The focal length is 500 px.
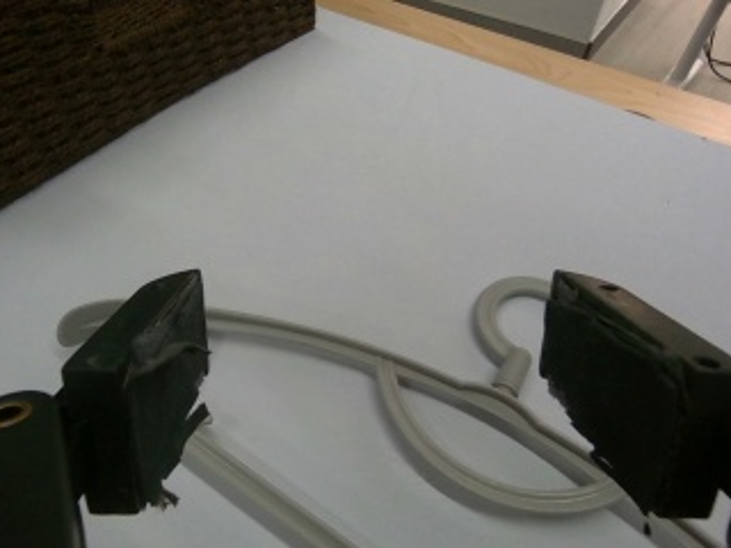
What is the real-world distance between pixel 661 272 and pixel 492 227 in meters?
0.100

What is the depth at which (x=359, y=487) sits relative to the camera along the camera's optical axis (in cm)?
22.2

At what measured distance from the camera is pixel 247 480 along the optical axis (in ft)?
0.727

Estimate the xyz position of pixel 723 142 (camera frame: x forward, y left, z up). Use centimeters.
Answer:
(42.3, -29.1, 10.7)

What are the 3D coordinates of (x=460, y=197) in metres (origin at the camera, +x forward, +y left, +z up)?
(0.342, -0.063, 0.052)

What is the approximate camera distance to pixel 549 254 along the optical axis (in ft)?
1.020

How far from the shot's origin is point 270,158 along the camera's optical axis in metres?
0.364

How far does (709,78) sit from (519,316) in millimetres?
1821

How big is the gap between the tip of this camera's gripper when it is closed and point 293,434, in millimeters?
146

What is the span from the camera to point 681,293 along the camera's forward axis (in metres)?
0.295

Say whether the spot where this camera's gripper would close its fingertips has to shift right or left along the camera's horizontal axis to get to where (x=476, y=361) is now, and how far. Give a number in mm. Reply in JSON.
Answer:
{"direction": "right", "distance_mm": 56}

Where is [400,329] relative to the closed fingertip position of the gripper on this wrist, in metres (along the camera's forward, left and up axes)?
(0.162, -0.018, -0.022)

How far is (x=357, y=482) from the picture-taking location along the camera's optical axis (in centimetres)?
22.3

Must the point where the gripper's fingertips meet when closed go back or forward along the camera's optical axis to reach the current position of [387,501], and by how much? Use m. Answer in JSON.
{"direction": "forward", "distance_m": 0.106}

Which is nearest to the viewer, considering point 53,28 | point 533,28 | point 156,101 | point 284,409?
point 284,409

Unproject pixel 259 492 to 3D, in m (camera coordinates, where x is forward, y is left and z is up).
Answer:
(0.219, 0.048, -0.098)

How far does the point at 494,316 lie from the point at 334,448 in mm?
113

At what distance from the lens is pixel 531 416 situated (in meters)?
0.239

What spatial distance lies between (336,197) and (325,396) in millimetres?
145

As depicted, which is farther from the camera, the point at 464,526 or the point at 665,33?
the point at 665,33

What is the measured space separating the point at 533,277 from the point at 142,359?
26.0cm

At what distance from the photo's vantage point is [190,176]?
1.150 feet

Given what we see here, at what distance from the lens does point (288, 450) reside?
0.760 ft

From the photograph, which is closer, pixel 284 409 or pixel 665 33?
pixel 284 409

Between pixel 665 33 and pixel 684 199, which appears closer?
pixel 684 199

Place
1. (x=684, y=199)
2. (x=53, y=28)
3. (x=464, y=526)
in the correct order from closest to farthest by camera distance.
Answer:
(x=464, y=526), (x=53, y=28), (x=684, y=199)

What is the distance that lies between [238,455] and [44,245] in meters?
0.198
